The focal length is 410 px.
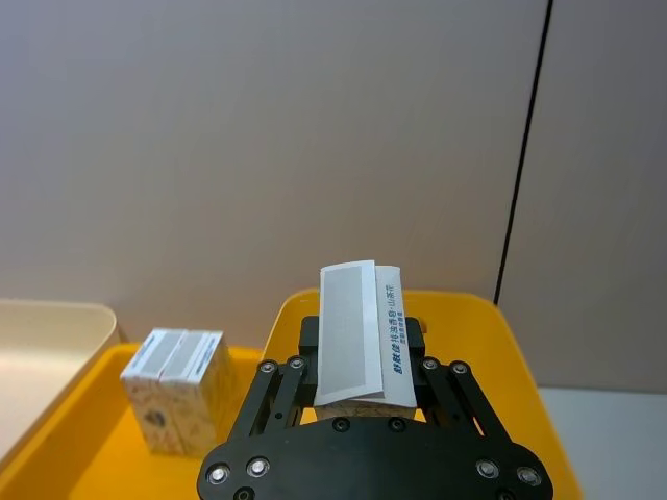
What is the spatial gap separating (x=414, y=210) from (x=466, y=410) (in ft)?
0.818

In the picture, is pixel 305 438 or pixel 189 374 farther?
pixel 189 374

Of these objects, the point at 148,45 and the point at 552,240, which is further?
the point at 552,240

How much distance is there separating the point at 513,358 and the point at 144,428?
1.063ft

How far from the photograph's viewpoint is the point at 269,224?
389 millimetres

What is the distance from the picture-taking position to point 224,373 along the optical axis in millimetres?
370

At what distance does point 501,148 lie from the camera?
333 millimetres

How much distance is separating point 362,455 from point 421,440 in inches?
0.70

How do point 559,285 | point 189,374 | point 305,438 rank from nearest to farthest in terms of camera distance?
point 305,438
point 189,374
point 559,285

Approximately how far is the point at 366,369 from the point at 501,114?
0.858 ft

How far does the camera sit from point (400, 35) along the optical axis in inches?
11.87

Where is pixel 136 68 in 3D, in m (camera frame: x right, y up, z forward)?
(-0.164, 0.150, 0.334)

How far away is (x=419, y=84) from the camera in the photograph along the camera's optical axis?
316 millimetres

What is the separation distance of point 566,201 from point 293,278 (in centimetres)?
25.9

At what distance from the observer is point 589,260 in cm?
37.2

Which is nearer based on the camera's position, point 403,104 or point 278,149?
point 403,104

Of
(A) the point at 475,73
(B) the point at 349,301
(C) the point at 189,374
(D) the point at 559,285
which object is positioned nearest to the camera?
(B) the point at 349,301

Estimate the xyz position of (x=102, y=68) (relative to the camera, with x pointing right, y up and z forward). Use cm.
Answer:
(-19.3, 15.1, 33.6)

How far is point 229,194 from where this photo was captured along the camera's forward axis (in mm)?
379

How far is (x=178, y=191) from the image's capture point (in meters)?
0.383

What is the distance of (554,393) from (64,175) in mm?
552

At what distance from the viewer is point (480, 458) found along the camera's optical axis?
0.112 meters

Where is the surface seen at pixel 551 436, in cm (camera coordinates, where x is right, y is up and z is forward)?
(14.0, -12.1, 26.2)
